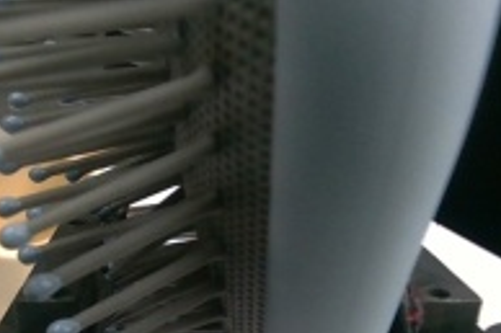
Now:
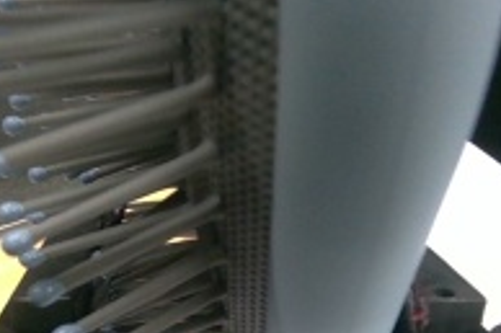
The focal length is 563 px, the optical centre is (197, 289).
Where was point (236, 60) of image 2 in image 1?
on the gripper
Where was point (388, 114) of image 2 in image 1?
on the gripper
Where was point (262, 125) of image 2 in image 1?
on the gripper
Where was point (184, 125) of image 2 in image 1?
on the gripper
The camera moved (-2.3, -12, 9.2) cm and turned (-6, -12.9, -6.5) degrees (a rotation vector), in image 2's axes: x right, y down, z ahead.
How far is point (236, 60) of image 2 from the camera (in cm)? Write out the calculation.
Match in image 1: it moves with the camera, so can't triangulate
Depth ≈ 5.7 cm
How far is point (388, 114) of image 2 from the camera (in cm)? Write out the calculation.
Match in image 1: it moves with the camera, so can't triangulate
Depth ≈ 4.9 cm
